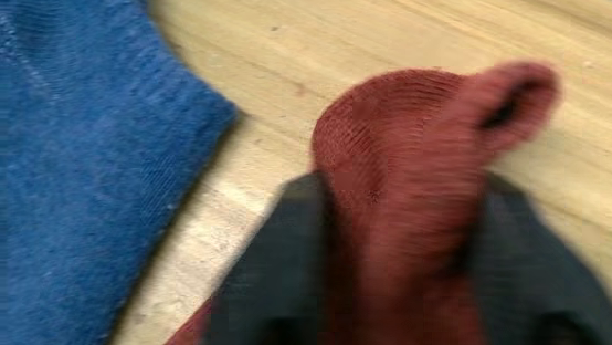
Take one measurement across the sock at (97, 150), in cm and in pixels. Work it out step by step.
Actual size ≈ 5.4 cm
Endpoints: (8, 151), (212, 149)
Apparent size = √((212 − 8)² + (151 − 149)²) = 204 px
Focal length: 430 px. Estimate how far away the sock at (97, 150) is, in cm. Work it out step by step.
Distance from the camera = focal length × actual size ÷ apparent size = 430 × 5.4 ÷ 204 = 11.4 cm
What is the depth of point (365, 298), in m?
0.082
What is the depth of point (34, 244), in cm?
10.3
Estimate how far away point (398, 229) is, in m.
0.081
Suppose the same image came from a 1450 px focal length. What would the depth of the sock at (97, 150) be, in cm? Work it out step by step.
Distance from the camera = focal length × actual size ÷ apparent size = 1450 × 5.4 ÷ 204 = 38.4 cm
